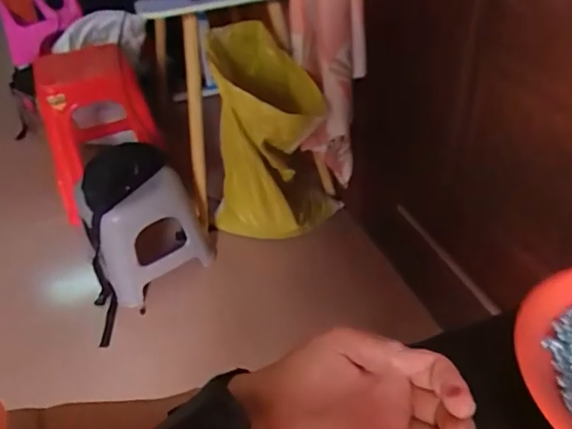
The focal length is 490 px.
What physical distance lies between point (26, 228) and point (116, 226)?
3.404ft

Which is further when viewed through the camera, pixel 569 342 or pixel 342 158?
pixel 342 158

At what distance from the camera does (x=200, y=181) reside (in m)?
1.556

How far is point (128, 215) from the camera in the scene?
4.215 feet

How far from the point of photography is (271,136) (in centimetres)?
120.0

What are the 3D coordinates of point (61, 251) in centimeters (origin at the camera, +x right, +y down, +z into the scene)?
(-93.4, 15.3, 205.1)

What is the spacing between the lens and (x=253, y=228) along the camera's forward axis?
5.105 feet

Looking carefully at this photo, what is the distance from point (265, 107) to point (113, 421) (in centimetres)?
85.9

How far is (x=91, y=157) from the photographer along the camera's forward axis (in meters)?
1.844

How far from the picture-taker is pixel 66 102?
4.804ft

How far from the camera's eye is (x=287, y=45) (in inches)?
52.01

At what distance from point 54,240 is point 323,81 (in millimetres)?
1411

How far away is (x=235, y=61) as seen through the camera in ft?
4.205

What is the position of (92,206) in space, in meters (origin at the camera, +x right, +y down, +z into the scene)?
(-0.487, -0.020, 1.239)

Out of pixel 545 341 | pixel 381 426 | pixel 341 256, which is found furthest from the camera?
pixel 341 256

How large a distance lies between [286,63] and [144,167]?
0.761 m

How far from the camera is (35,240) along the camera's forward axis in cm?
206.9

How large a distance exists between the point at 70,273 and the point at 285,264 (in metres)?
0.996

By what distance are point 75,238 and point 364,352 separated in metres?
1.978

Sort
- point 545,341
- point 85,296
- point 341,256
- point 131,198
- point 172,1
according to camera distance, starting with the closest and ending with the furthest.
point 545,341 → point 172,1 → point 131,198 → point 341,256 → point 85,296

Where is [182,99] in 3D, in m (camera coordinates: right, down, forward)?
(-0.455, -0.508, 2.177)

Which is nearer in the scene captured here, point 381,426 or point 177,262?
point 381,426

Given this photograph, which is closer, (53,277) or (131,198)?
(131,198)
